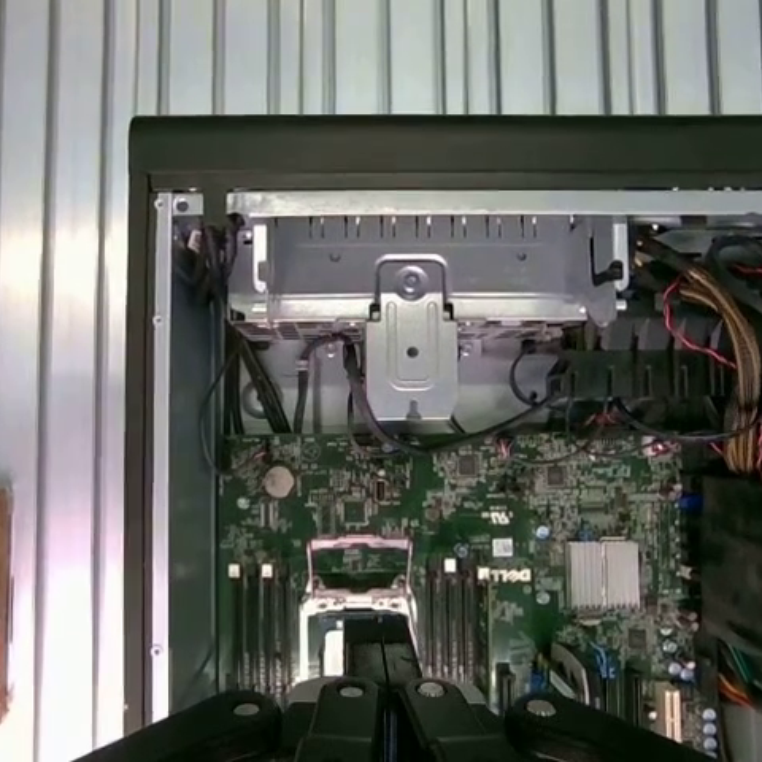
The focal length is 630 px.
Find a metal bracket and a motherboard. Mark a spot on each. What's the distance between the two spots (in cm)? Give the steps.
Metal bracket: pixel (411, 342), depth ≈ 33.4 cm
Motherboard: pixel (524, 554), depth ≈ 41.0 cm
Difference across the image ≈ 15.6 cm
Depth difference = 41.0 − 33.4 = 7.6 cm
Straight-line distance = √(difference across the image² + depth difference²) = √(15.6² + 7.6²) = 17.4 cm
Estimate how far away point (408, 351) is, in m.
0.334
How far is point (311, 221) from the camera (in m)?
0.337
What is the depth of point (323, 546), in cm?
40.8
